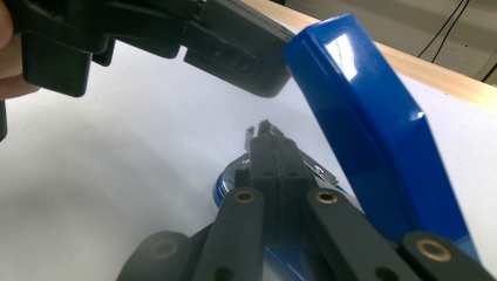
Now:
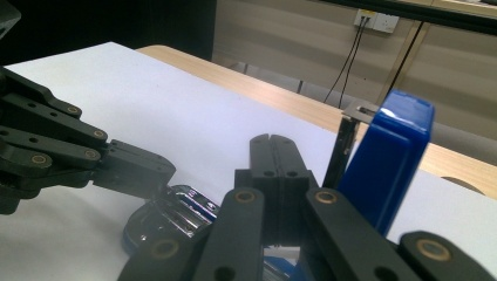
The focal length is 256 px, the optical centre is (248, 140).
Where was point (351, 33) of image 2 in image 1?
out of view
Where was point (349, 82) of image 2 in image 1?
[444, 48]
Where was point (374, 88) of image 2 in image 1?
[477, 58]
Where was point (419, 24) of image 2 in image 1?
out of view
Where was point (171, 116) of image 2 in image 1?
hidden
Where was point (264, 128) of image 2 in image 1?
hidden
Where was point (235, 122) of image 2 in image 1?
hidden
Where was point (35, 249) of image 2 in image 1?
[129, 187]
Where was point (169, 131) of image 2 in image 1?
hidden
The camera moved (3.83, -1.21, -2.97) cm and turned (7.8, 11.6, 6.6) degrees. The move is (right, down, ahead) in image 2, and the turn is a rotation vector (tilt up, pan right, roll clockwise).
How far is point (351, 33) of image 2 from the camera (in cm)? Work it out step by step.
Same point in image 1: out of view, so can't triangulate
Depth ~ 120.3 cm
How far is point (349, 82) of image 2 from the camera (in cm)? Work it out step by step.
Same point in image 1: (444, 48)
Lens distortion: small
Corrected for the turn = (444, 48) rotated by (-7.8, -11.6, -6.6) degrees = (359, 78)
Parallax in x = 359 - 349 = 10 px
Pixels from centre = 359 - 248 = 111 px
Depth = (focal length * move right - pixels from centre * move ahead) / parallax = (256 * 3.83 - 111 * (-2.97)) / 10 = (980.48 - (-329.67)) / 10 = 1310.15 / 10 = 131.0 cm
